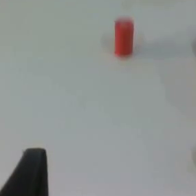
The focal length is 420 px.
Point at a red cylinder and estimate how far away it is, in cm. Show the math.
Pixel: (123, 37)
Edge pixels: (124, 17), (124, 57)
Size in the image = 57 - 17 = 40 px
Actual size ≈ 6.4 cm
Distance = focal length × actual size / size in the image = 420 × 6.4 / 40 = 67.2 cm
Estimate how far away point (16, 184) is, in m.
0.12
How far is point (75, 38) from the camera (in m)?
0.72
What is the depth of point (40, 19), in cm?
77.2
